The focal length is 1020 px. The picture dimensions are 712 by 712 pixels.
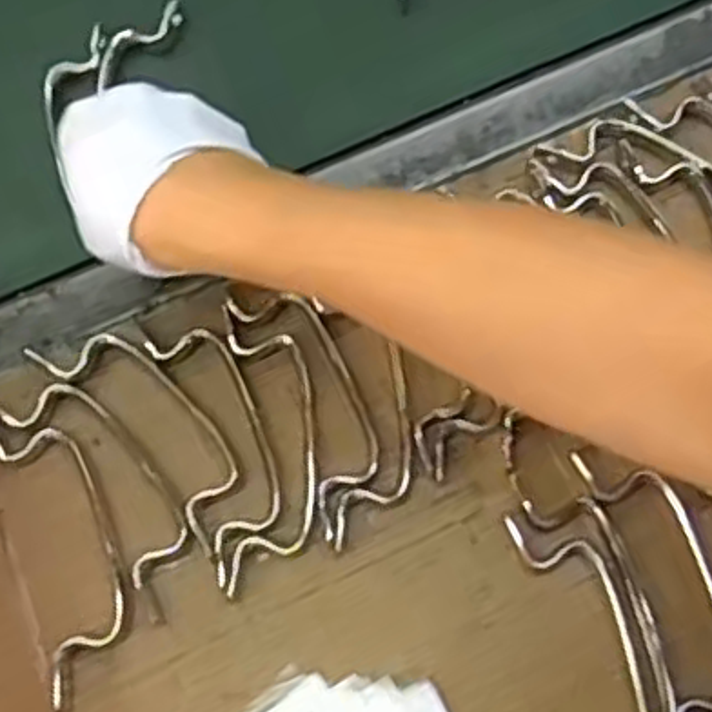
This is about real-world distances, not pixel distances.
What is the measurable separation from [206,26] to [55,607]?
0.287 meters

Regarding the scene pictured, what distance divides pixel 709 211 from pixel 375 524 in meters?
0.216

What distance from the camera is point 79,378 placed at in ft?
1.588

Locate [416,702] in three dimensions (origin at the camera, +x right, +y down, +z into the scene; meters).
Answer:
(0.026, 0.138, 0.433)

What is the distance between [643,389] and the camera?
12.87 inches

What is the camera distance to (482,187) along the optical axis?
1.640 ft

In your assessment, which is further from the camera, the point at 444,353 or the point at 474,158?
the point at 474,158

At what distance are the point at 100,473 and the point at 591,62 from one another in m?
0.313

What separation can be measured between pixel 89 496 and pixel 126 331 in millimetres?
76

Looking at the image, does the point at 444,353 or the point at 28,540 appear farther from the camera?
the point at 28,540

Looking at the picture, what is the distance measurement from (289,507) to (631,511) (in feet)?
0.487

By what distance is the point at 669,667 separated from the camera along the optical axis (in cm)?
42.9

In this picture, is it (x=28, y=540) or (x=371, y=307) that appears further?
(x=28, y=540)

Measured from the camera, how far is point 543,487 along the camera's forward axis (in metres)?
0.451

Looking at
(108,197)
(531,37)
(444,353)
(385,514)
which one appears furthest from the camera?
(531,37)

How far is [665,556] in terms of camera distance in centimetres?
43.7

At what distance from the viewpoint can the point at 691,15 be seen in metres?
0.511

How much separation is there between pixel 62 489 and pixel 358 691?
0.159 metres

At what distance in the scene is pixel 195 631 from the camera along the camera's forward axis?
458 millimetres

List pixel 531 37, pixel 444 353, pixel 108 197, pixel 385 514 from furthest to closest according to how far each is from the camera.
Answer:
pixel 531 37 → pixel 385 514 → pixel 108 197 → pixel 444 353

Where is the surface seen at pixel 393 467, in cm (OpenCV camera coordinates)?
(1.7, 4.8, 46.3)

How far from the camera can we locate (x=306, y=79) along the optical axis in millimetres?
512

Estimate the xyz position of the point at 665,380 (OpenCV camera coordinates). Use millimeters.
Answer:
(98, 7, 321)
